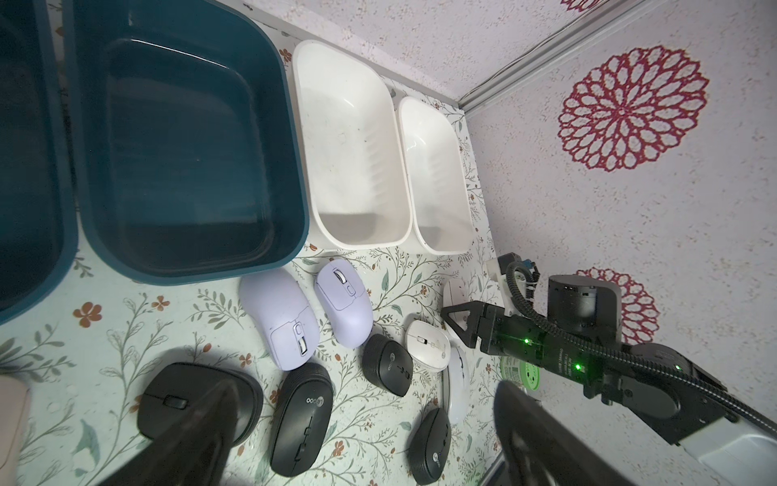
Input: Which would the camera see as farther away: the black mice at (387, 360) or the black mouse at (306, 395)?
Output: The black mice
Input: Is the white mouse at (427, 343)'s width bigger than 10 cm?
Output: Nope
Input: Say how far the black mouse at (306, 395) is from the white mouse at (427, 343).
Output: 21.6 cm
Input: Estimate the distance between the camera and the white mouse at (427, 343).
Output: 42.9 cm
